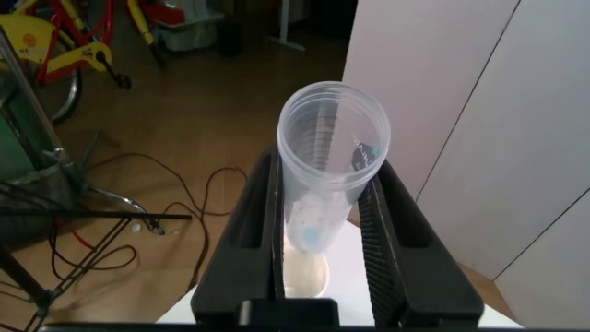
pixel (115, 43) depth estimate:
2.900 m
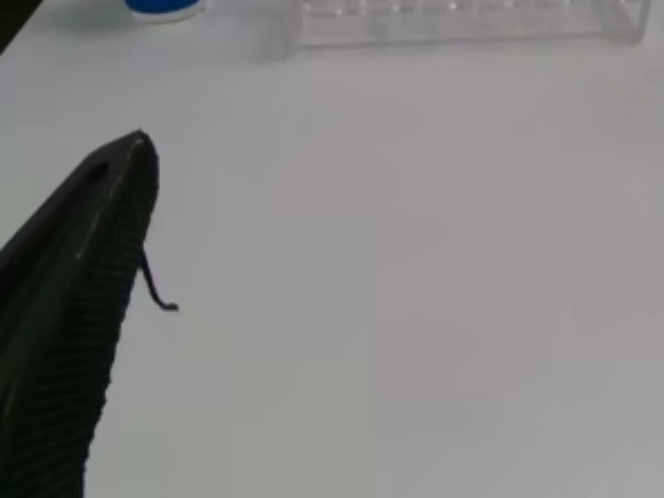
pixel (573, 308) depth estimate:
0.311 m
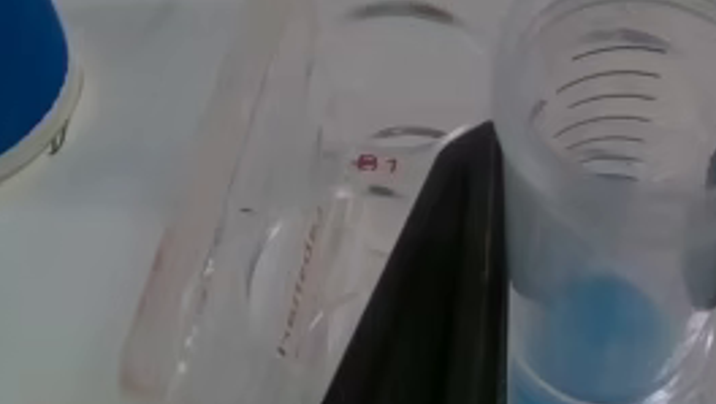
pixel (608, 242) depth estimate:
0.090 m
